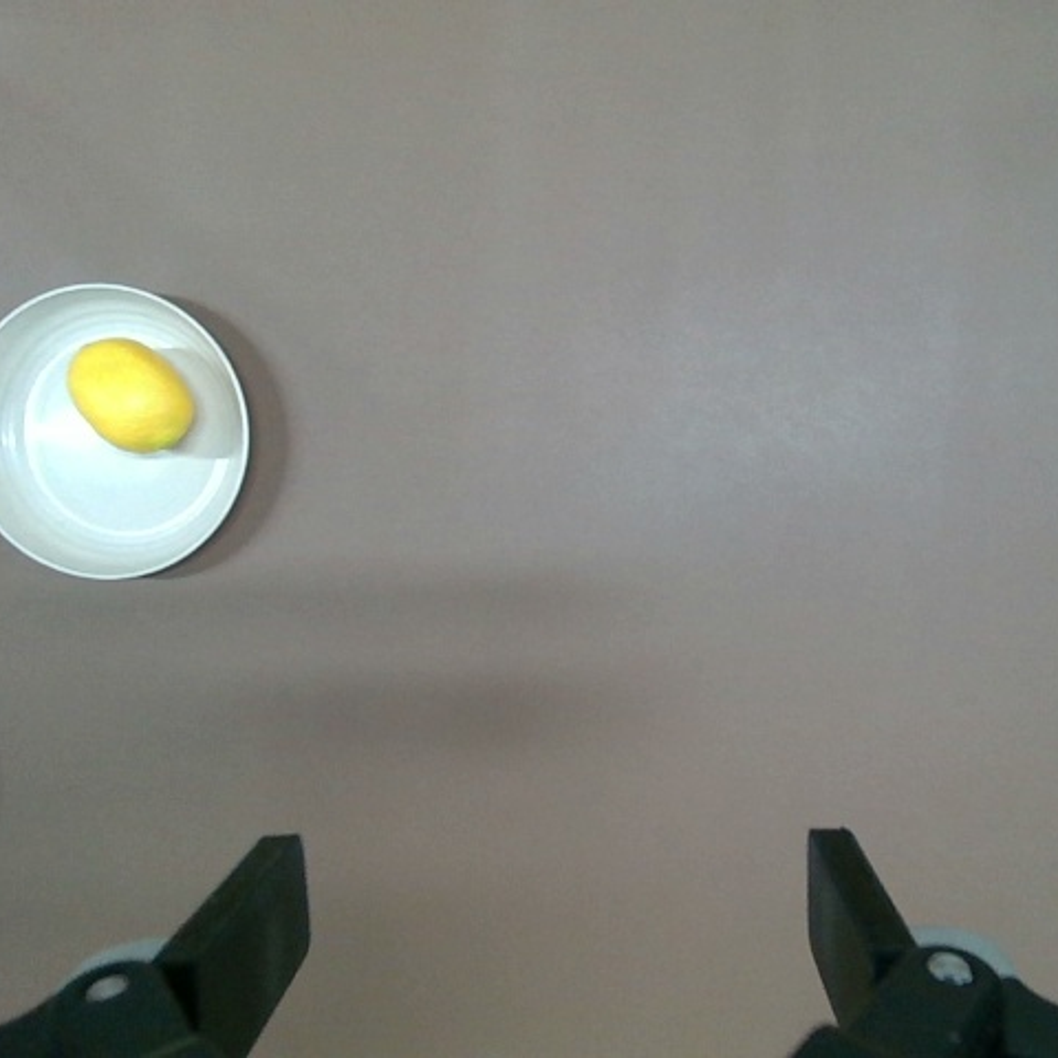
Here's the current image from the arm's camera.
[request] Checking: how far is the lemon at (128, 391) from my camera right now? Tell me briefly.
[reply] Around 0.533m.
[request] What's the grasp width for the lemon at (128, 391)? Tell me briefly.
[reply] Probably around 0.081m.
